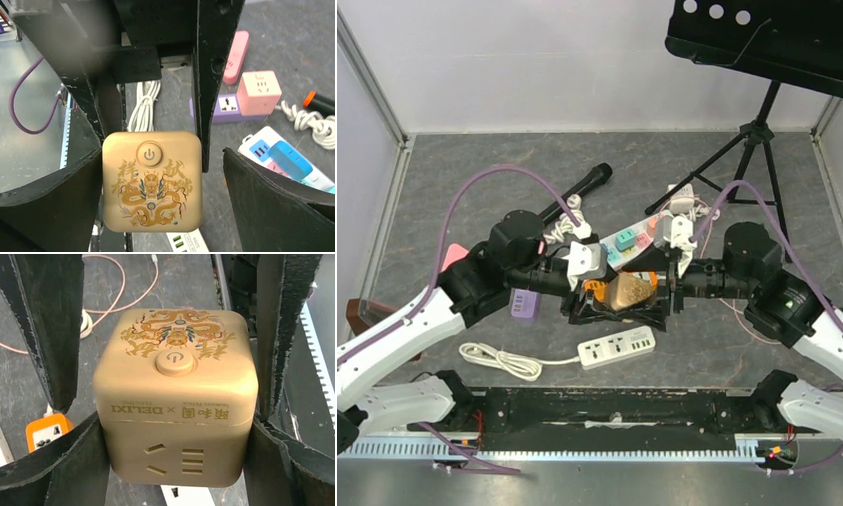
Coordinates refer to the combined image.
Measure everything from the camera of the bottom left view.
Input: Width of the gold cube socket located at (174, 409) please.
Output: about 53 mm
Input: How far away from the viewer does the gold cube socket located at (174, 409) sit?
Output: about 104 mm
